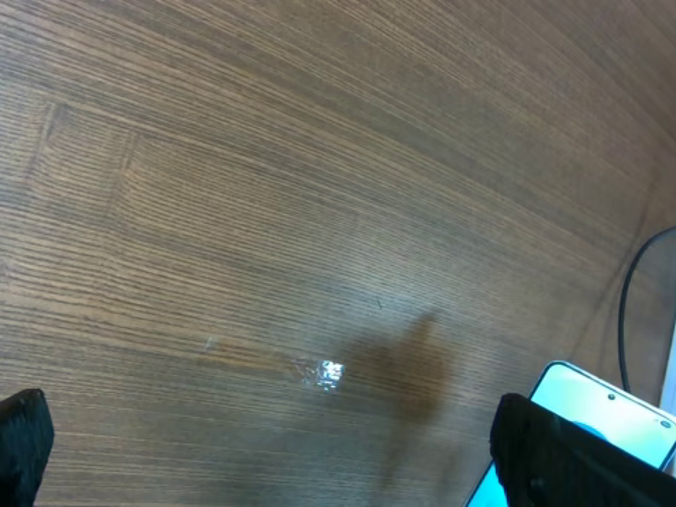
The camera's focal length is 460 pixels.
[request] hmm, the phone... left of my hand or right?
1) left
2) right
[reply] 2
[request] what's the forward distance to the phone from the fingertips along the gripper's pointing direction
1) 243 millimetres
2) 64 millimetres
3) 100 millimetres
4) 156 millimetres
[reply] 3
[request] quick one: wrist camera frame, up or down for the fingers to point at the phone
1) up
2) down
[reply] 2
